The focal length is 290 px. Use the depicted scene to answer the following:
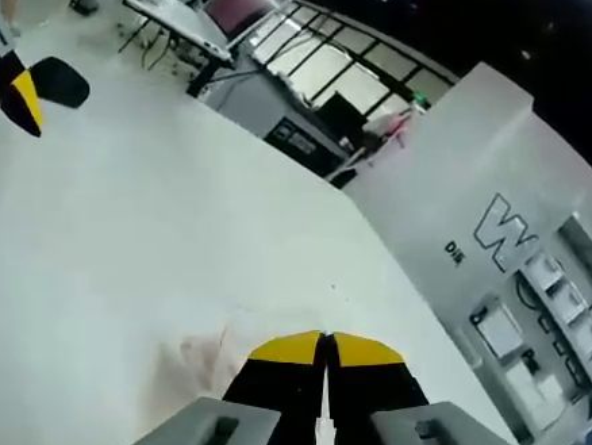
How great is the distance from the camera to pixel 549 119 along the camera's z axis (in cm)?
188.5

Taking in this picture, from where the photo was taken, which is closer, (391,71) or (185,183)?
(185,183)

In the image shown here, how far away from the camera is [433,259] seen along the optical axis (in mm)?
2487

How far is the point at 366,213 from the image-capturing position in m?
2.83

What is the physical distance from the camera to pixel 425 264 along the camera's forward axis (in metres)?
2.52

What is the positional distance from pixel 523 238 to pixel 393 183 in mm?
1406

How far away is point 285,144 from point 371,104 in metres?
2.08

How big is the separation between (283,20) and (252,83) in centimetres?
382.2

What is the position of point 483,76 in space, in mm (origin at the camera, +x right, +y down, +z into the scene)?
(1918, -1494, 2211)

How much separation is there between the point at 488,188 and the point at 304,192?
91.60 inches

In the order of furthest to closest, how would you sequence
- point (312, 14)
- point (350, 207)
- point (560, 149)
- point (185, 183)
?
point (312, 14), point (560, 149), point (350, 207), point (185, 183)

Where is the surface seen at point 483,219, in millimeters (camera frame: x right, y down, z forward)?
(1727, 2, 2253)

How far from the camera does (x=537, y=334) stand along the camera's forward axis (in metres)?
1.72

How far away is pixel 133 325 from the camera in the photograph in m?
0.18

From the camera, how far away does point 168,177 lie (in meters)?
0.34

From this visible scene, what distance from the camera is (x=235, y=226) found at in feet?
1.29

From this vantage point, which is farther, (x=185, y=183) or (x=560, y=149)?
(x=560, y=149)

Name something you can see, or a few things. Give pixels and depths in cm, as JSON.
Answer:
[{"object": "bag", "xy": [193, 363], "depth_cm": 20.1}, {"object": "monitor", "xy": [254, 2], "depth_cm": 50.0}]
